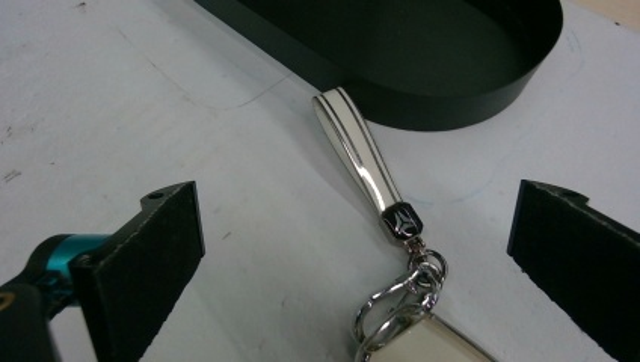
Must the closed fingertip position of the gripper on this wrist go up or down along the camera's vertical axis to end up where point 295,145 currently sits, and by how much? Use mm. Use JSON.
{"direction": "up", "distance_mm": 26}

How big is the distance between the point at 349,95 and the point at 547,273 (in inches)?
4.76

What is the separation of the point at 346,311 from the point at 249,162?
0.09m

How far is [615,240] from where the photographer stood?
0.208 ft

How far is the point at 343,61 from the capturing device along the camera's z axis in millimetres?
210

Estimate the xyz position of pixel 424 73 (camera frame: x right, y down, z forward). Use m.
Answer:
(0.066, -0.067, 0.204)

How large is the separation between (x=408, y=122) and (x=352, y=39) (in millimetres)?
78

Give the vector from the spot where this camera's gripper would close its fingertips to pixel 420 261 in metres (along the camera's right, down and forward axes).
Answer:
(0.035, 0.029, 0.031)

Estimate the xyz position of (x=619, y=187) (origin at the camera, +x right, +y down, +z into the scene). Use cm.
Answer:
(15.4, 0.4, 16.7)

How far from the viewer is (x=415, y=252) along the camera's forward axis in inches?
5.83

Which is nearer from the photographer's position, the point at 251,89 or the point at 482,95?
the point at 482,95

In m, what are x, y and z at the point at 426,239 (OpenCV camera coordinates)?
(0.051, 0.028, 0.157)

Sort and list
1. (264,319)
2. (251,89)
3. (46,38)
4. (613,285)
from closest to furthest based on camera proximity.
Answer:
(613,285), (264,319), (251,89), (46,38)

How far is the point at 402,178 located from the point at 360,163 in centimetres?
2.7

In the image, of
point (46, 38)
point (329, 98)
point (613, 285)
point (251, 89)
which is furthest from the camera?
point (46, 38)

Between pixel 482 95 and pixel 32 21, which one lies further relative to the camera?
pixel 32 21

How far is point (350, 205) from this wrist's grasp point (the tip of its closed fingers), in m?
0.05

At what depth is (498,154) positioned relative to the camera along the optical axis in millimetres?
178

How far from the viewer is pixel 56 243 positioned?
0.241 feet

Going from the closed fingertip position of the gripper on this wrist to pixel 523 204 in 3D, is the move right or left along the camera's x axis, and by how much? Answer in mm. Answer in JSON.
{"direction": "right", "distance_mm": 45}

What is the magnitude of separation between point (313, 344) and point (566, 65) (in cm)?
22.5

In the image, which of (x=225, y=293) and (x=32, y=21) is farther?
(x=32, y=21)

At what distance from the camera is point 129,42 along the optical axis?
22.1 cm

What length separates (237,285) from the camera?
0.15 meters

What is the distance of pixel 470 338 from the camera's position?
0.14 m

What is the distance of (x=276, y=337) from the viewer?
13.9 cm

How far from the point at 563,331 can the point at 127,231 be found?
0.17 meters
